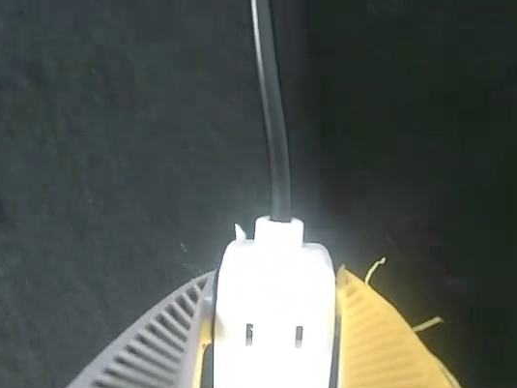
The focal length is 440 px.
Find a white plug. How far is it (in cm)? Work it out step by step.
Location: (274, 300)
Endpoints: (214, 322), (333, 328)
Apparent span = sqrt((333 - 214)**2 + (328 - 322)**2) = 119 px
Real span ~ 3.2 cm
Distance from the camera = focal length * real span / apparent span = 440 * 3.2 / 119 = 11.8 cm
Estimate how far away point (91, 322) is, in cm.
19.0
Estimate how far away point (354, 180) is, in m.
0.163
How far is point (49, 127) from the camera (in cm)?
14.7
